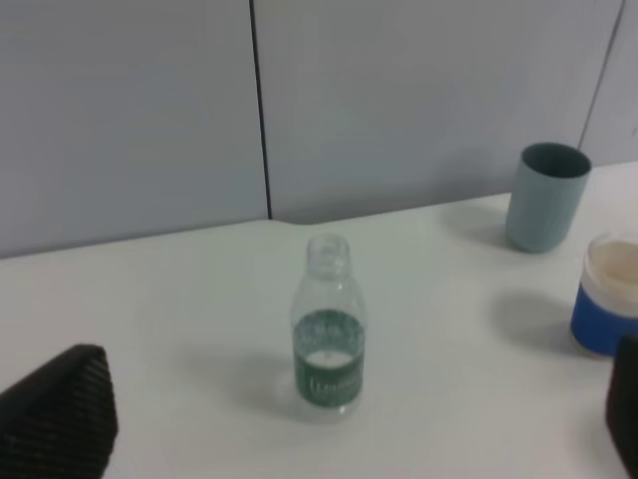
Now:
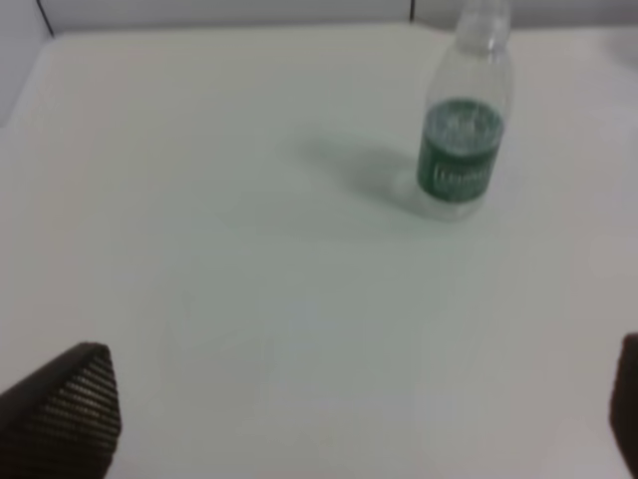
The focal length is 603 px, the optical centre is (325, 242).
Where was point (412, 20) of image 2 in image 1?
[270, 218]
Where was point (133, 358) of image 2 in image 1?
out of view
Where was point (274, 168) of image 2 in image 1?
[151, 392]
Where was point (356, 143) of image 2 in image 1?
[232, 350]
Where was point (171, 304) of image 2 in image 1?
out of view
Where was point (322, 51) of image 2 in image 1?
[190, 255]
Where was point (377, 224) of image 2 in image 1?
[262, 440]
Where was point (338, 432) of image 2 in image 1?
out of view
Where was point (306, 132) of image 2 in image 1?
[181, 345]
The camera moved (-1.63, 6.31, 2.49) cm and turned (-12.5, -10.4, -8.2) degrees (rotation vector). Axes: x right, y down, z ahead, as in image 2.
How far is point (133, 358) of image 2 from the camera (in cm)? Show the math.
In image 1: out of view, so can't triangulate
Depth by eye: about 40.9 cm
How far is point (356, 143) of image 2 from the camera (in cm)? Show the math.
In image 1: (232, 350)
Lens distortion: small
With the camera's turn undone = (232, 350) rotated by (12.5, 10.4, 8.2) degrees = (338, 211)
Disparity in y = 211 - 143 = 68 px
Pixels from centre = 211 - 242 = -31 px
Depth = (focal length * move down - pixels from centre * move ahead) / disparity = (603 * 6.31 - (-31) * 2.49) / 68 = (3804.93 - (-77.19)) / 68 = 3882.12 / 68 = 57.1 cm
